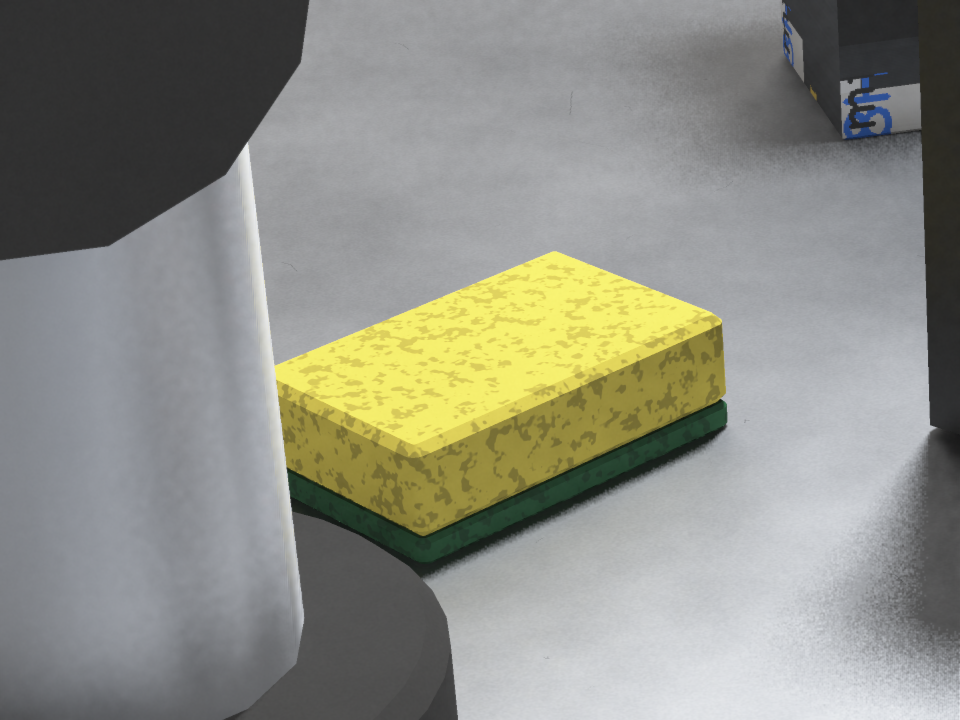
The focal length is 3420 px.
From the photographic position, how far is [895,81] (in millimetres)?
883

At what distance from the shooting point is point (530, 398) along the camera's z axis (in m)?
0.704

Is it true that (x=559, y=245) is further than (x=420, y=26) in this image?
No

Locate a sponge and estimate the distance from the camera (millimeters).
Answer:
(497, 403), 702 millimeters

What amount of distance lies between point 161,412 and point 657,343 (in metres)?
0.192

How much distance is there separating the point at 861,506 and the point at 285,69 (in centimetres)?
23.2

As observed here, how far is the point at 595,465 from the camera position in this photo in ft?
2.364

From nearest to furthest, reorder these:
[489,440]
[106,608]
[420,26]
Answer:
[106,608] → [489,440] → [420,26]

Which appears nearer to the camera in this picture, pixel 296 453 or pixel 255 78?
pixel 255 78

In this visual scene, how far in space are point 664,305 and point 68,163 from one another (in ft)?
0.813

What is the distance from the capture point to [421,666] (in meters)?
0.593

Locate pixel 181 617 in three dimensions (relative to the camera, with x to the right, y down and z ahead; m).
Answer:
(-0.050, 0.043, 0.569)

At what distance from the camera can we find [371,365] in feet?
2.374

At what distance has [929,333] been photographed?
0.724 m

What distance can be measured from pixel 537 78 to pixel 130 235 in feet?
1.376

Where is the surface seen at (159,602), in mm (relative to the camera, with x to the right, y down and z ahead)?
(-53, 40, 565)

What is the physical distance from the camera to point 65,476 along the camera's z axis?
1.810 ft

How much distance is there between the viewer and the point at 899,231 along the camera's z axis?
0.832m
